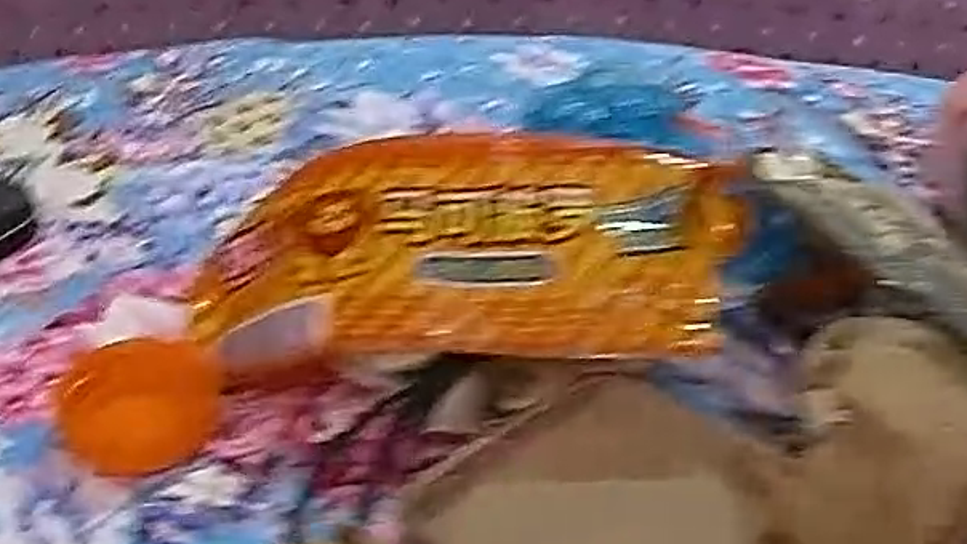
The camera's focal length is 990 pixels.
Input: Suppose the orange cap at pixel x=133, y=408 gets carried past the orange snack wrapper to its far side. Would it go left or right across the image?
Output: Right.
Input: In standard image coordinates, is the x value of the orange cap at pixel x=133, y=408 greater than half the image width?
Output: No.
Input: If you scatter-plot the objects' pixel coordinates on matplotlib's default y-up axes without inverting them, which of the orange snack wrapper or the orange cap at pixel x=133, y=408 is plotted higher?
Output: The orange cap.
